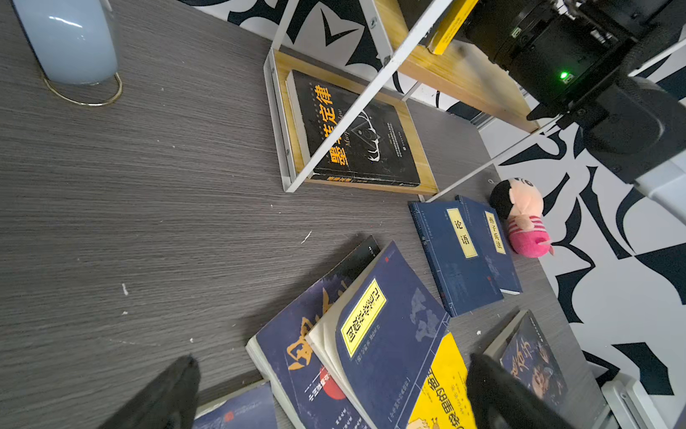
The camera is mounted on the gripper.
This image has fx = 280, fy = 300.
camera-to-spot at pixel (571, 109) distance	25.2 centimetres.
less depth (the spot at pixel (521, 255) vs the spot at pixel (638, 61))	The spot at pixel (638, 61).
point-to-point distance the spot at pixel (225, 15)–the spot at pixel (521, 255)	77.3 centimetres.
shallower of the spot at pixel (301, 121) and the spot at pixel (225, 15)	The spot at pixel (301, 121).
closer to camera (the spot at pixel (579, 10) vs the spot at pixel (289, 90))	The spot at pixel (579, 10).
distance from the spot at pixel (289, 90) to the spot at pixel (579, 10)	29.4 centimetres.
